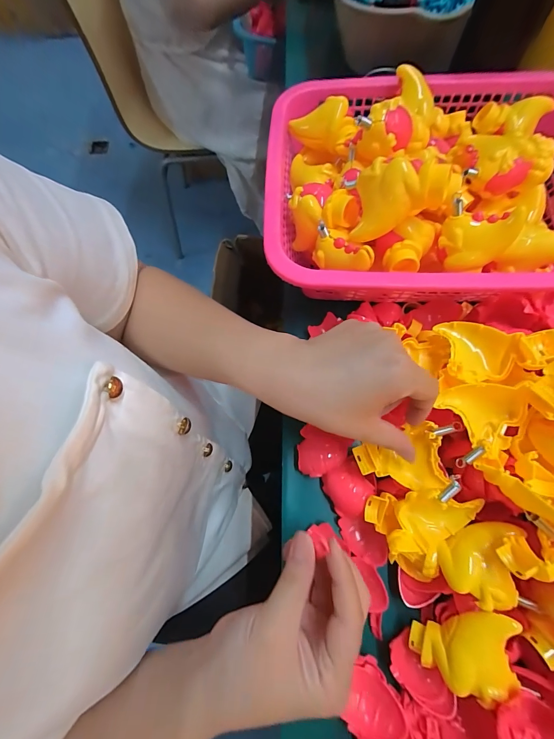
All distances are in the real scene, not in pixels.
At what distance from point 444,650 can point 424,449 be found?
136 mm

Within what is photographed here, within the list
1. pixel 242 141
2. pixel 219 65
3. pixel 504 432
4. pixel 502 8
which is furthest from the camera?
pixel 242 141

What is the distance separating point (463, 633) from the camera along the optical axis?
0.221 metres

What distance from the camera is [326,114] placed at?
320 millimetres

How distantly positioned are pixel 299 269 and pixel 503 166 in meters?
0.197

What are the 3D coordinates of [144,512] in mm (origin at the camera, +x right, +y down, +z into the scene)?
(-86, 94, 207)

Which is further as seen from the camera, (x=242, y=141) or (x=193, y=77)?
(x=242, y=141)

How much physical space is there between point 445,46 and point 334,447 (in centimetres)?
55.1

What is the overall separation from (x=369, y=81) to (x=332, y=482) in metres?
0.417

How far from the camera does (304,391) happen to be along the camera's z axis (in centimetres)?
21.9

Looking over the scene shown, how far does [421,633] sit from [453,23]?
644 millimetres

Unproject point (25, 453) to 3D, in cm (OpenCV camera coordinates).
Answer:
(-11.3, 3.8, 14.3)

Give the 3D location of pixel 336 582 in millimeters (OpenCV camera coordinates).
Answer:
(36, 130, 195)

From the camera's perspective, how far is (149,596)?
21.6 cm

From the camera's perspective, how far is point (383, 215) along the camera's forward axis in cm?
26.0

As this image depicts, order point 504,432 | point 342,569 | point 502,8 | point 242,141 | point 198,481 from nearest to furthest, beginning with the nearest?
point 342,569 → point 504,432 → point 198,481 → point 502,8 → point 242,141

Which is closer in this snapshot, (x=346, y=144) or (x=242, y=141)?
(x=346, y=144)

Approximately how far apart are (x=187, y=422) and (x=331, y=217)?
214mm

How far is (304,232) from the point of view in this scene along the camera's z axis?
30.9 cm

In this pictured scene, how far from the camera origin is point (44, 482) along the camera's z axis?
148 millimetres

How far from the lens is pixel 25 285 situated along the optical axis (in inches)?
6.44

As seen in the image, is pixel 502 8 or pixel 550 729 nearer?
pixel 550 729

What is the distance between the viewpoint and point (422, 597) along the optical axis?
253 millimetres
